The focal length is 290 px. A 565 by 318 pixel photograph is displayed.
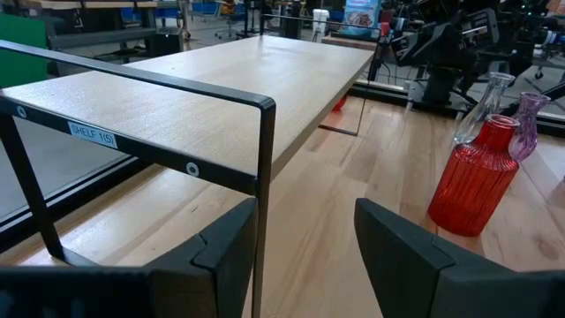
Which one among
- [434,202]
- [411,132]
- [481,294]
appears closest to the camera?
[481,294]

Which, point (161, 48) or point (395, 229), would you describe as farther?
point (161, 48)

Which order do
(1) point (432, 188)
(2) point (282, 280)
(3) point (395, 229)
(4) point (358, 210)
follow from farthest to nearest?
(1) point (432, 188)
(2) point (282, 280)
(4) point (358, 210)
(3) point (395, 229)

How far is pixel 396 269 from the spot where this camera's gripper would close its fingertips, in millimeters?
40

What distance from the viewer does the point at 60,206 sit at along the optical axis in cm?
29.1

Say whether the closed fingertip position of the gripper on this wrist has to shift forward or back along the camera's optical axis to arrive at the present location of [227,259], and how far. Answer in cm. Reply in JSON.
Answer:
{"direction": "back", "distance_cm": 4.5}

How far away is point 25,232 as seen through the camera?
0.26 m

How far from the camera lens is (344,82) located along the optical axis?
27.4 centimetres

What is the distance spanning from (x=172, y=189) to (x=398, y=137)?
0.39m

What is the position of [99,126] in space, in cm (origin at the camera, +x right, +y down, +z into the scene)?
(-9.5, -1.8, 14.6)

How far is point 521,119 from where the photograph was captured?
441 millimetres

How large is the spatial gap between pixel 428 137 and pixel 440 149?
1.88 inches

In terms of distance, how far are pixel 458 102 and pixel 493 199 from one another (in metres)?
0.43

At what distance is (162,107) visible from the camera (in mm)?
174

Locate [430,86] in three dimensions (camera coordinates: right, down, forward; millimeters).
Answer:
(331, -171, 645)

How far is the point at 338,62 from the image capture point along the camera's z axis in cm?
34.0

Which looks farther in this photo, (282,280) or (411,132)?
(411,132)

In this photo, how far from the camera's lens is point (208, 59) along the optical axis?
307mm

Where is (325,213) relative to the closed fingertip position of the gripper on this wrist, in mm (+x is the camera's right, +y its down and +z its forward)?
(36, 39, 214)

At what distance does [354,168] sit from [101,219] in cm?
31.8

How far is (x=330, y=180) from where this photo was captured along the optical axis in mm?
381

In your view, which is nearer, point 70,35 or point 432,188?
point 432,188

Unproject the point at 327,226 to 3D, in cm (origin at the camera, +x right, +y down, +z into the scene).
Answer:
(4.6, 6.9, 30.5)

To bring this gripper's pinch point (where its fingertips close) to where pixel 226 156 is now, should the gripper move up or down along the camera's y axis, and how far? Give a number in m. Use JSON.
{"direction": "up", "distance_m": 0.021}

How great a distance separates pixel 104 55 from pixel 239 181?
162.37 inches

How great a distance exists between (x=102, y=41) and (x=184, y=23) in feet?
3.62

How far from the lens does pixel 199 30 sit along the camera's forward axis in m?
3.85
